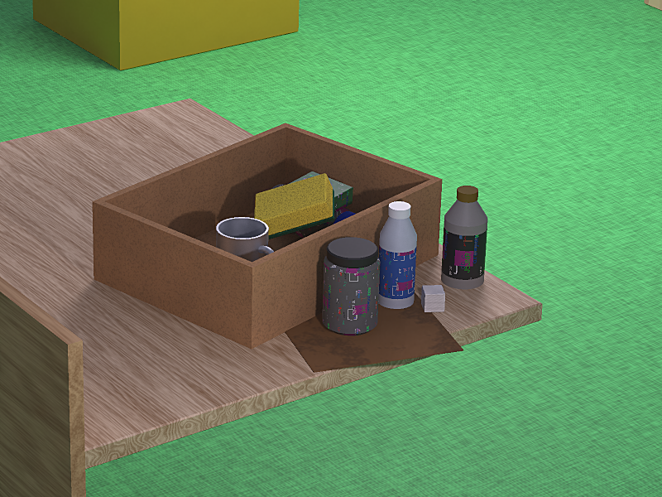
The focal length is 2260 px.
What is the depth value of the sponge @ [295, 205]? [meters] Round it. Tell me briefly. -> I'd estimate 3.1 m.
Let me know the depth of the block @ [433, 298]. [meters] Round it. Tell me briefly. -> I'd say 3.1 m.
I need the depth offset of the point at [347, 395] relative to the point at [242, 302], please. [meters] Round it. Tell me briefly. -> It's 1.2 m deeper.
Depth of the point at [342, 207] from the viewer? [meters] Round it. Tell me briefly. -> Depth: 3.2 m.
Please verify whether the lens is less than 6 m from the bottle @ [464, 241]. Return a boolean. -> True
